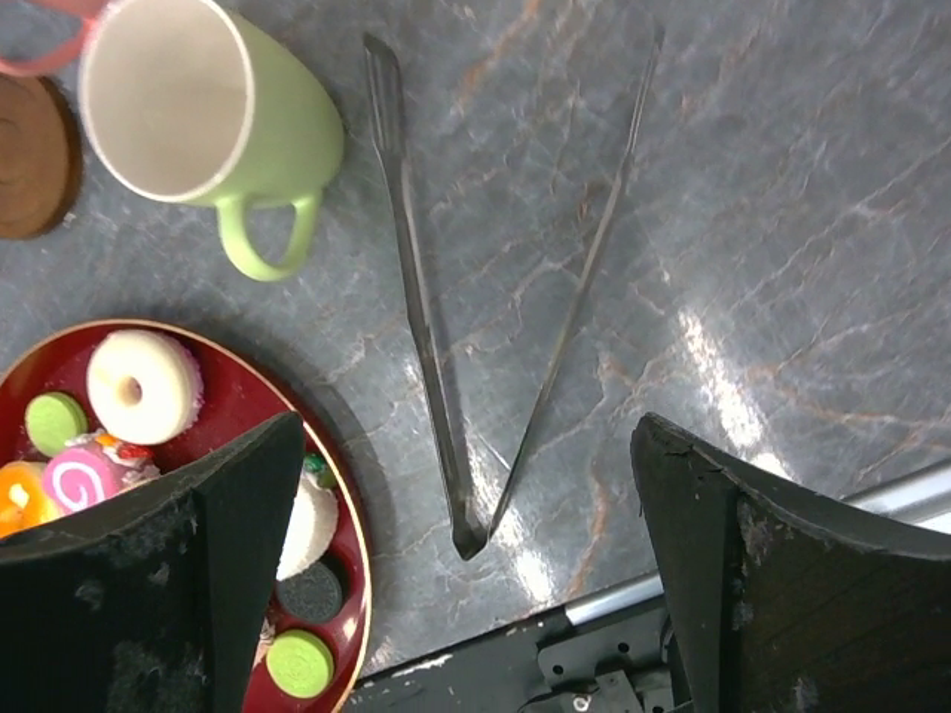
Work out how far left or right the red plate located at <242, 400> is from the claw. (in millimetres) Something like 137 millimetres to the left.
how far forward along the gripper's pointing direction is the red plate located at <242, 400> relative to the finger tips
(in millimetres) About 126 millimetres, forward only.
